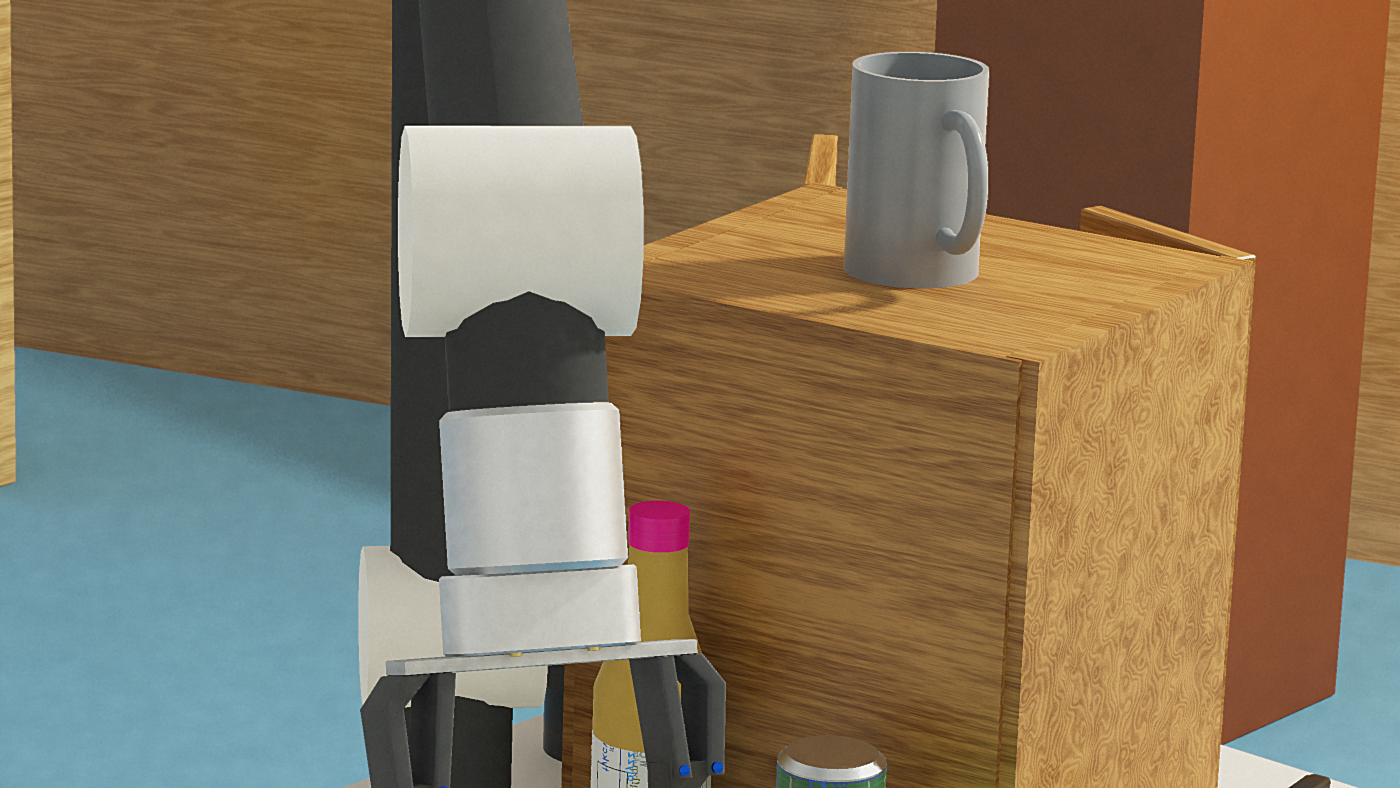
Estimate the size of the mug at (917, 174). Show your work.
Actual size ≈ 12.5 cm
Edges: (913, 287), (923, 52)
Size in the image = √((923 − 913)² + (287 − 52)²) = 235 px
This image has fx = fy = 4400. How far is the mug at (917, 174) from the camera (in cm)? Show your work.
Depth = focal length × actual size ÷ size in the image = 4400 × 12.5 ÷ 235 = 234.0 cm
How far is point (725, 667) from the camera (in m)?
2.212
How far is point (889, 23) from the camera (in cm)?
525.0
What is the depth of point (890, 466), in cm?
213.2
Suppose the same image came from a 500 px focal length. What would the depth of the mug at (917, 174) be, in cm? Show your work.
Depth = focal length × actual size ÷ size in the image = 500 × 12.5 ÷ 235 = 26.6 cm
